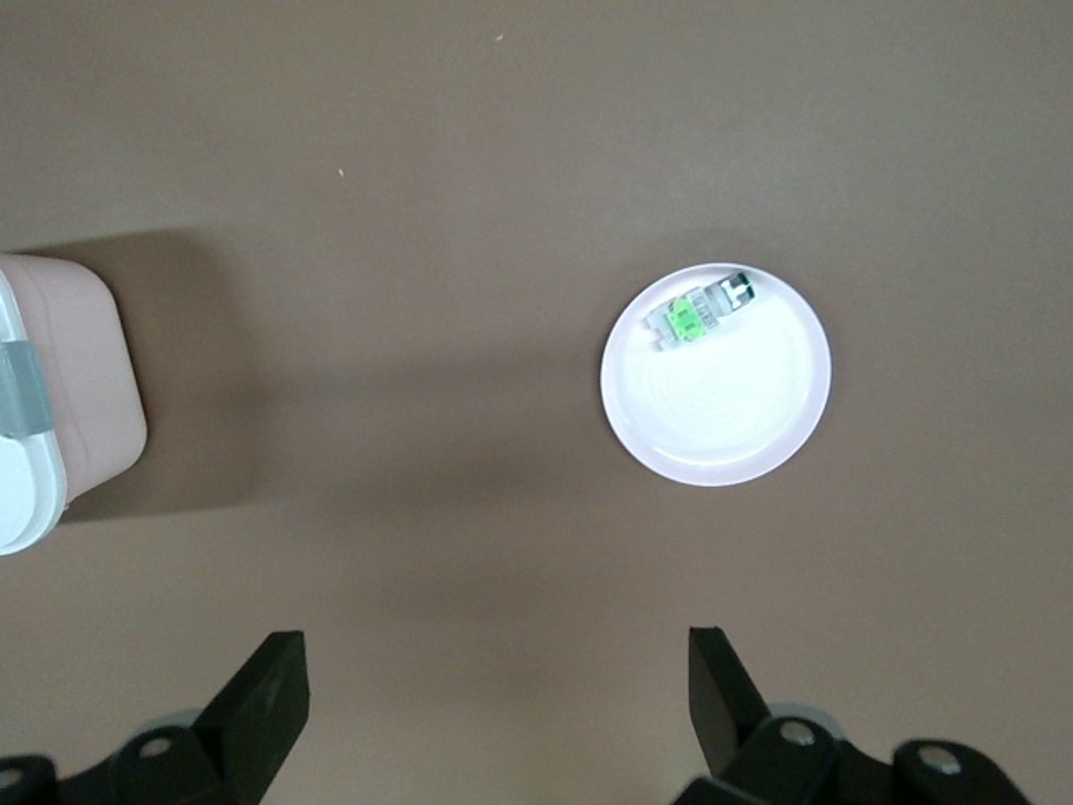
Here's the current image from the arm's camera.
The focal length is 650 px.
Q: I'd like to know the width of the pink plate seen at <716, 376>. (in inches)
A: 7.2 in
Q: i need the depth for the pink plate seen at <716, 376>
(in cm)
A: 54.3 cm
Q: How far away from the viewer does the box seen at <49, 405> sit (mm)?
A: 466 mm
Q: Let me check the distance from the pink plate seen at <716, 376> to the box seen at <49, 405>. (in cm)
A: 51.0 cm
